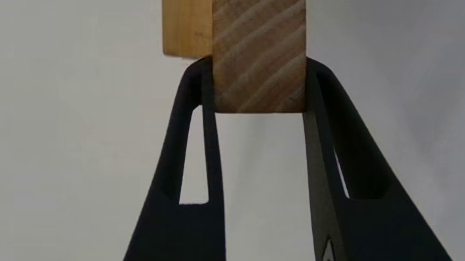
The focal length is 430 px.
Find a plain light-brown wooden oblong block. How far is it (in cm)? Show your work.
Location: (257, 9)
Edge pixels: (212, 48), (305, 48)
Apparent size = 305 − 212 = 93 px
Physical size ≈ 2.4 cm
Distance = focal length × physical size ÷ apparent size = 430 × 2.4 ÷ 93 = 11.1 cm
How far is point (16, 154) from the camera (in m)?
0.299
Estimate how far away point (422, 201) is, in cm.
25.4
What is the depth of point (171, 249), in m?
0.070
